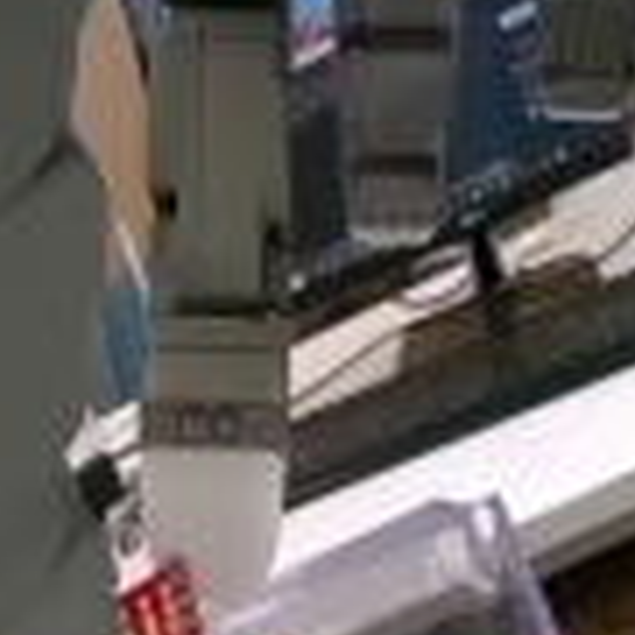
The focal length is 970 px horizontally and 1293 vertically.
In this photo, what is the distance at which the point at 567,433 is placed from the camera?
65.6 cm

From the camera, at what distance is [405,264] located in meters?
0.952

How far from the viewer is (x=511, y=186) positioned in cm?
92.6

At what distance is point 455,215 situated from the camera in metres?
0.936

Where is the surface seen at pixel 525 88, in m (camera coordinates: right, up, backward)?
(0.195, 0.159, -0.922)

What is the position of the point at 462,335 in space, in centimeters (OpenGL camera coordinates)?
(13.8, -1.4, -92.5)

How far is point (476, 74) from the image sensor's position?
929 mm

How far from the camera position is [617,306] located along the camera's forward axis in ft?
2.619

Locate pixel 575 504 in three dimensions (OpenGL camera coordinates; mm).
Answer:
(154, -85, -570)

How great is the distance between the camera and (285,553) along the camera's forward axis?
2.269ft

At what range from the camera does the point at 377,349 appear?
1.065 metres

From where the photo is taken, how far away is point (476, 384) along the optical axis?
77.4 cm
